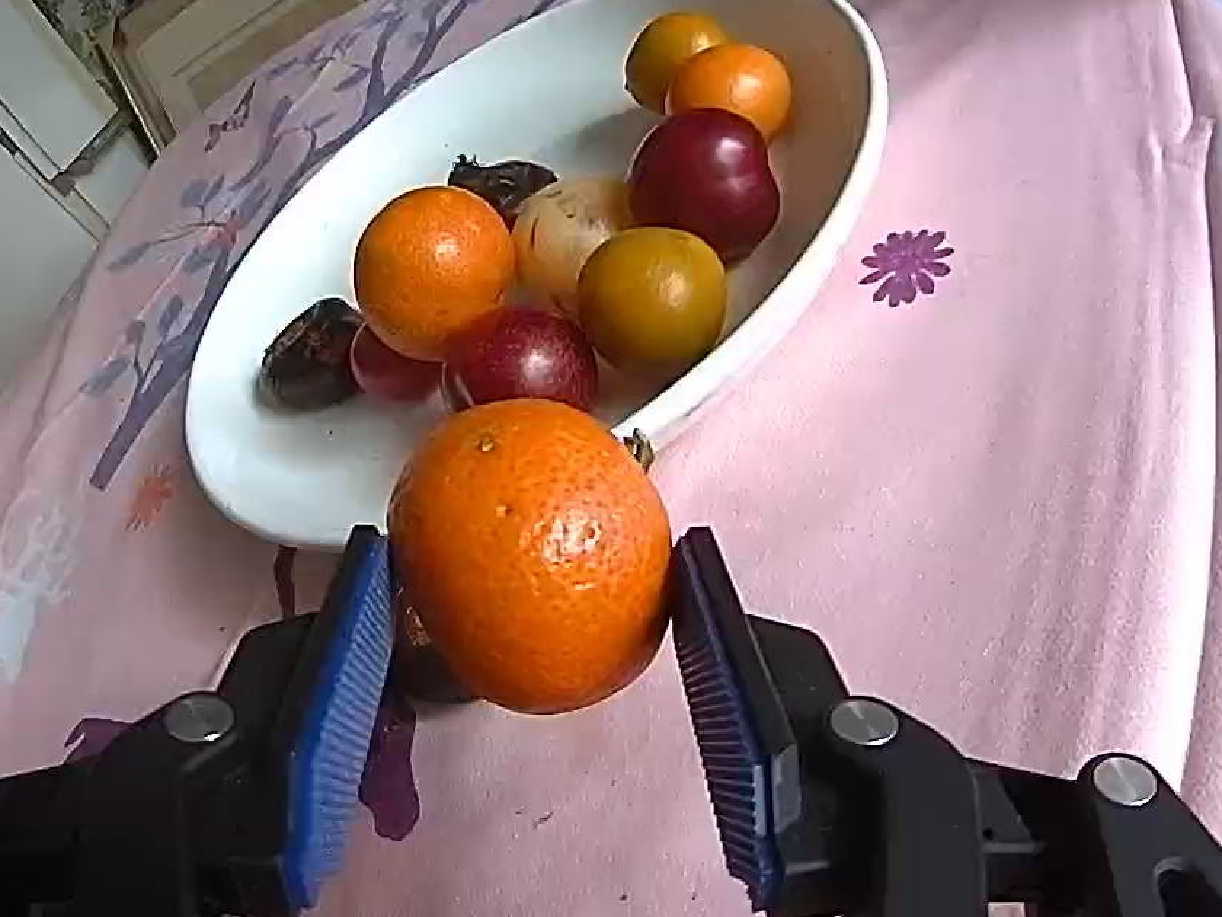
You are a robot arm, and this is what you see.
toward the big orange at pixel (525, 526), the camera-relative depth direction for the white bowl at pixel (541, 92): closer
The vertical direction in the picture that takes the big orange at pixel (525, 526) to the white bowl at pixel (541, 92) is up.
